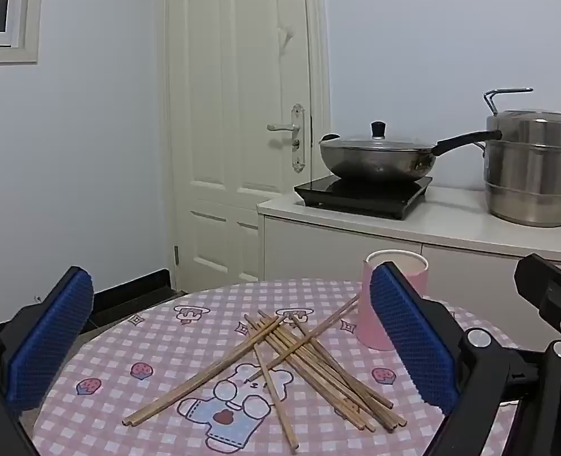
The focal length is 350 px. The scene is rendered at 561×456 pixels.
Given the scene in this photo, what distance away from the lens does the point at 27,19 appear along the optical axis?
1.012 meters

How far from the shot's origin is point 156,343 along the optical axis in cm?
41.7

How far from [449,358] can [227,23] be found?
61.96 inches

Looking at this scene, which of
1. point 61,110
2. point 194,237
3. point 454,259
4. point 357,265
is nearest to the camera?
point 454,259

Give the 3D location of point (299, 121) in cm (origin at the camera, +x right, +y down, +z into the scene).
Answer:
(7.8, -39.5, 126.4)

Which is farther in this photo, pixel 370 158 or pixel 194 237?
pixel 194 237

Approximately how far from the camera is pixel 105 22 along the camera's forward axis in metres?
1.322

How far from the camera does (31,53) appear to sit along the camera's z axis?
3.553ft

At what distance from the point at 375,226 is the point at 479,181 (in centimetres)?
54.6

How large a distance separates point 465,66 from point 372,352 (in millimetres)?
920

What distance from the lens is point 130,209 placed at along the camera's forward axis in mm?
1705

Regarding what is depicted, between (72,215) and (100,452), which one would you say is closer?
(100,452)

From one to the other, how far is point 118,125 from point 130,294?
92.1 centimetres

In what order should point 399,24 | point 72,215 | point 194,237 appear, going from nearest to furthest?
point 399,24 → point 72,215 → point 194,237

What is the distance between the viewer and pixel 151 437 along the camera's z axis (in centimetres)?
27.0

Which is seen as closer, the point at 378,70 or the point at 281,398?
the point at 281,398

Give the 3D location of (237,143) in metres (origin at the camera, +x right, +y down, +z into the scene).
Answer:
(-0.185, -0.366, 1.468)

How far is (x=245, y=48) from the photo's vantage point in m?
1.310

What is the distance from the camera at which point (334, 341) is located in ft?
1.443

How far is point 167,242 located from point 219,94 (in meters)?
0.917

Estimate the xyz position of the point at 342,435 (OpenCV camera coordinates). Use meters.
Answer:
(0.064, 0.200, 0.286)

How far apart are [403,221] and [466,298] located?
0.709ft

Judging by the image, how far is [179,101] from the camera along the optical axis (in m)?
1.608
